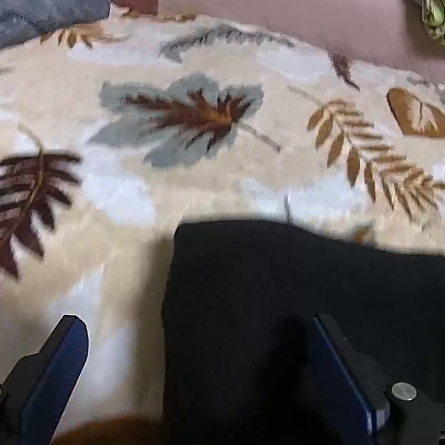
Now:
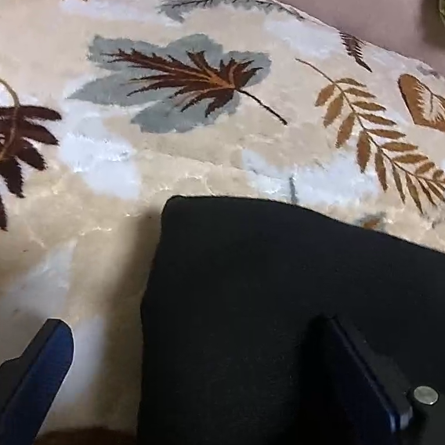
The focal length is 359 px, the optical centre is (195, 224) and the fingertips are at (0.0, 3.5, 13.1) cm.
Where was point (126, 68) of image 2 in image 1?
[134, 110]
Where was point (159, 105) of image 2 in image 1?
[166, 143]
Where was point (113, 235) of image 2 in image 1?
[135, 257]
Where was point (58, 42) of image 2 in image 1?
[72, 91]
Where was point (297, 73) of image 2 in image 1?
[289, 101]
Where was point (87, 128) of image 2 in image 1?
[105, 168]
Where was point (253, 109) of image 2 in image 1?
[249, 139]
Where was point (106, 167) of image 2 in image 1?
[125, 201]
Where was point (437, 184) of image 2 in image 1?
[426, 190]
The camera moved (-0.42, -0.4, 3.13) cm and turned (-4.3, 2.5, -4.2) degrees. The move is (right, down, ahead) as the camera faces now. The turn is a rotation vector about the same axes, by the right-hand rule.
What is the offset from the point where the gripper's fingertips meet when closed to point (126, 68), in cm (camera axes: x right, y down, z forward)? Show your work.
In image 1: (134, 110)
Lens distortion: too large to triangulate
Estimated depth ≈ 23.5 cm
Right of the camera ≈ -5.0 cm
Down from the camera ≈ -11.1 cm
Offset = (right, down, depth) - fingertips = (-5.0, -11.1, 23.5) - (0.0, 3.5, 13.1) = (-5.0, -14.6, 10.4) cm
Between the fingers? no
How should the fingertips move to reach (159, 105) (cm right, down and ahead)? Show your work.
In image 1: (166, 143)
Lens distortion: small
Without the rotation = (166, 143) rotated by (4.3, -2.5, 4.2) degrees = (157, 111)
Shift in y = 111 - 105 = 6 px, too small to triangulate
Estimated depth ≈ 21.9 cm
Right of the camera ≈ -2.3 cm
Down from the camera ≈ -7.6 cm
Offset = (right, down, depth) - fingertips = (-2.3, -7.6, 21.9) - (0.0, 3.5, 13.1) = (-2.3, -11.1, 8.8) cm
Between the fingers? no
